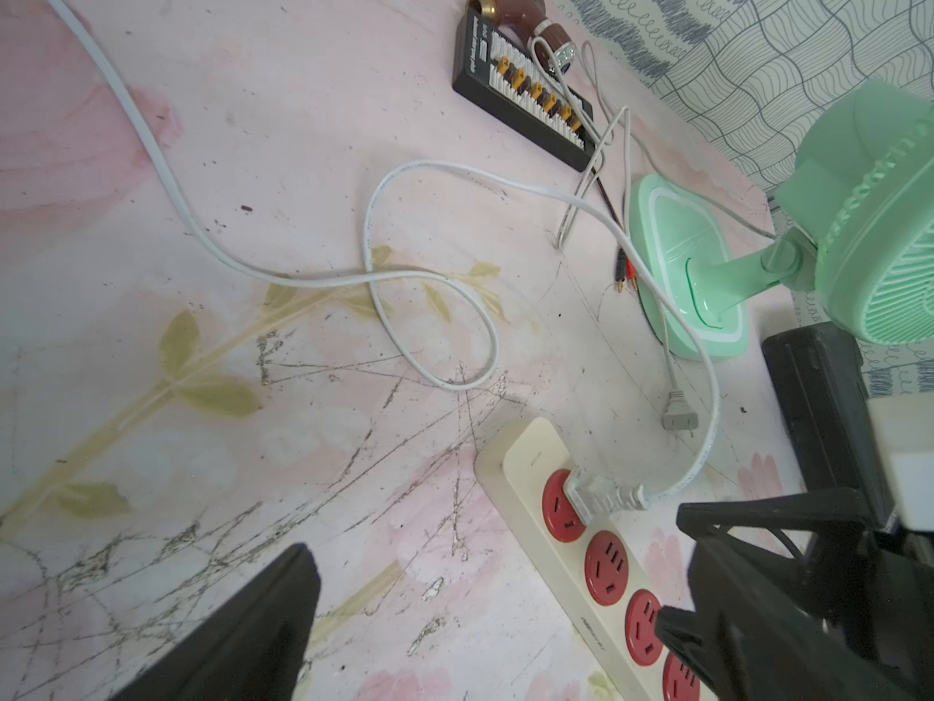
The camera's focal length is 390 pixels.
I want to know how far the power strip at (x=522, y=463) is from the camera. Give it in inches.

About 8.5 in.

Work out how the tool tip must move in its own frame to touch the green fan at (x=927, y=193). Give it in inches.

Right by 9.5 in; up by 2.3 in; forward by 6.8 in.

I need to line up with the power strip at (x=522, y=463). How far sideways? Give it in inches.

Right by 0.4 in.

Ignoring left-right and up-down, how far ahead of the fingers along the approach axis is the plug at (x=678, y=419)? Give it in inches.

About 8.8 in.

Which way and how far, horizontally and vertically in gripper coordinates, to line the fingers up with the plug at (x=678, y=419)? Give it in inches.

Right by 6.1 in; down by 5.2 in.

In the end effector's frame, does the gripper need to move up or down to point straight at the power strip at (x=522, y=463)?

Down.

